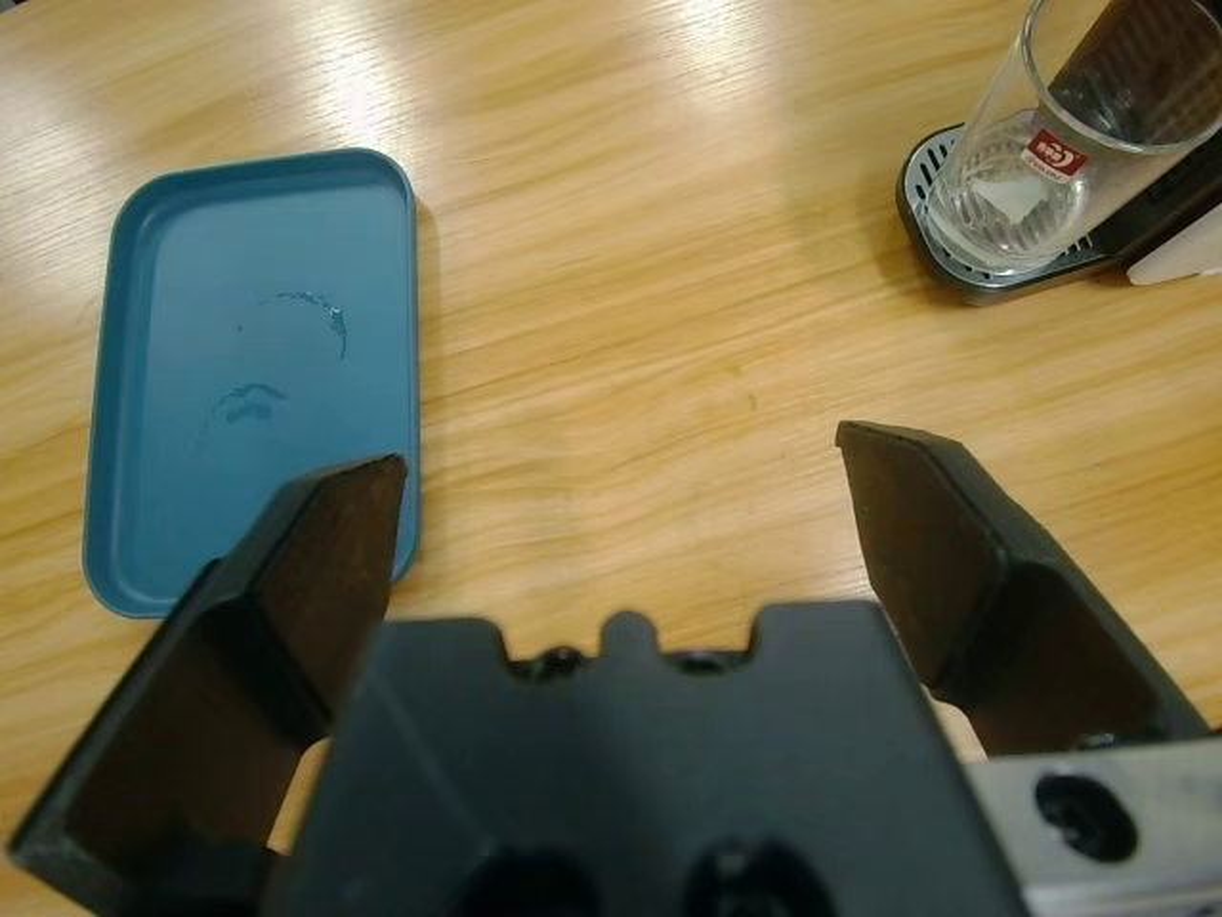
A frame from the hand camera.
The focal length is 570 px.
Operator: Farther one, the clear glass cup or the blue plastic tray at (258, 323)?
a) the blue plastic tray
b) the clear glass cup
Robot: a)
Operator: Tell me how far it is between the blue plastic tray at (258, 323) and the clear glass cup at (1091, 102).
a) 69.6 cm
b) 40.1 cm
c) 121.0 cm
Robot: b)
